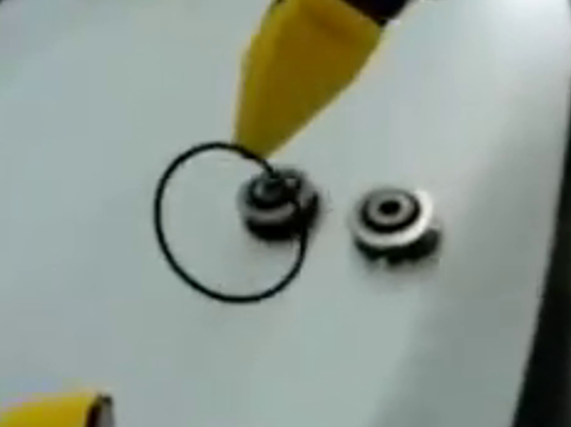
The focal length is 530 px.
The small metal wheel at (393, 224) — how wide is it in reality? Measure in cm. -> 4.0 cm.
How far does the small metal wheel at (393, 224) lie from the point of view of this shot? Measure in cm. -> 24.5 cm.
